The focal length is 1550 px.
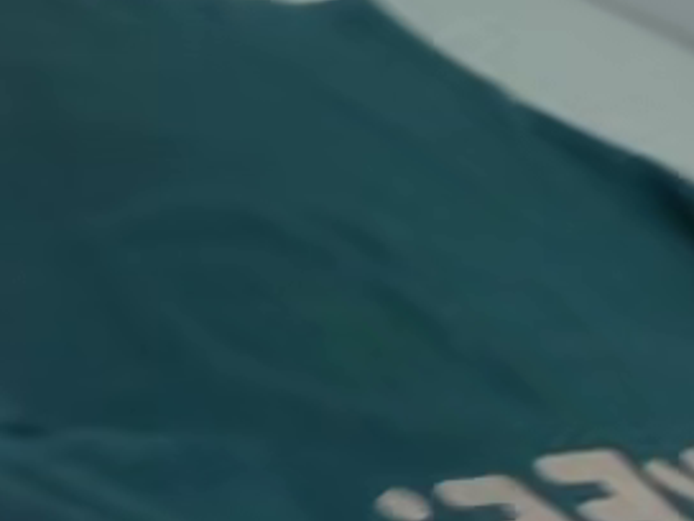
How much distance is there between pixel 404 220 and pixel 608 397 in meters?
0.137

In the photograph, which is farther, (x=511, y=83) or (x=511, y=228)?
(x=511, y=83)

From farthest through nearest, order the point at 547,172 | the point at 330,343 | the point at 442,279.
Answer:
the point at 547,172, the point at 442,279, the point at 330,343

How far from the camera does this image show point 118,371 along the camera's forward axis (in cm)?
43.3

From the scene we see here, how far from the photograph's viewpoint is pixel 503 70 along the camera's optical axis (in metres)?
0.908

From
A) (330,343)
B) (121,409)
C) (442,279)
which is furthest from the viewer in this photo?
(442,279)

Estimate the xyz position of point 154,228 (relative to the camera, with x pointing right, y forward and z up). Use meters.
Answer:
(-0.066, 0.535, 0.011)

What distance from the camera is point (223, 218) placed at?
22.03 inches

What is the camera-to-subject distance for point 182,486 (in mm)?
386

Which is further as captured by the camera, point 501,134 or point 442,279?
point 501,134

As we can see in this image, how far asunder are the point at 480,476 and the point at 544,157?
338mm

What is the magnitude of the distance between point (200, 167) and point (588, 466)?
0.217 meters

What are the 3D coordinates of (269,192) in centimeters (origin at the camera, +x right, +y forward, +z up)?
(-3.0, 59.8, 2.6)

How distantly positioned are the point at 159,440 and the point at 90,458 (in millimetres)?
22

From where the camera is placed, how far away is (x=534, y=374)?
19.98 inches

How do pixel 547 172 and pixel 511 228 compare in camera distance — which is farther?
pixel 547 172

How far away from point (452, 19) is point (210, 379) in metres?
0.593

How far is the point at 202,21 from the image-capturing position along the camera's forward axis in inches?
31.30

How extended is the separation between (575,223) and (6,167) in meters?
0.253

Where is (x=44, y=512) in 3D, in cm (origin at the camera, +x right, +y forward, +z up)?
(-6.9, 35.4, -5.7)

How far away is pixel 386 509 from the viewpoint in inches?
15.82

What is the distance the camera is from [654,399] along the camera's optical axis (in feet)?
1.692

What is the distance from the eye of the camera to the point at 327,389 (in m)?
0.458
